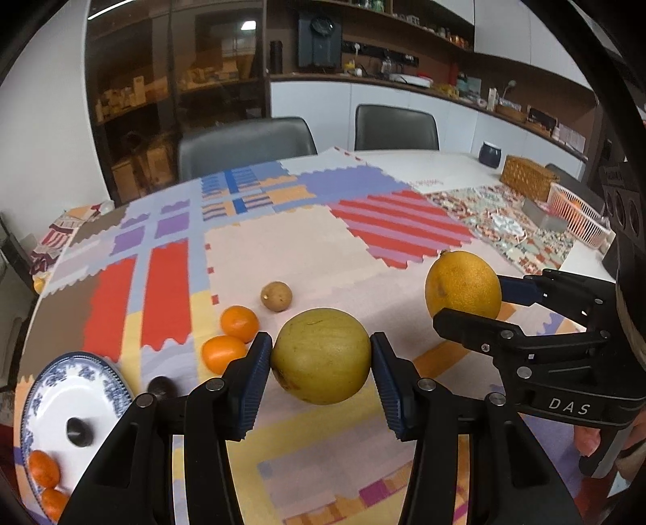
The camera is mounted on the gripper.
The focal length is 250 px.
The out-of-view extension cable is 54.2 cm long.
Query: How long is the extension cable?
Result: The extension cable is 54.2 cm long.
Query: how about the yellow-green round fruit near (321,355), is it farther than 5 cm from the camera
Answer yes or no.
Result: yes
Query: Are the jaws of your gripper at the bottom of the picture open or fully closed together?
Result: Open
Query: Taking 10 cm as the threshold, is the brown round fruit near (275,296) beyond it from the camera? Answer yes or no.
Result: yes
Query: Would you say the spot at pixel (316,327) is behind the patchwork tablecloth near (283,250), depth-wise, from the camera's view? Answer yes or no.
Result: no
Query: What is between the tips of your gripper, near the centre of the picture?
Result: A yellow-green round fruit
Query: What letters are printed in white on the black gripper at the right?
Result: DAS
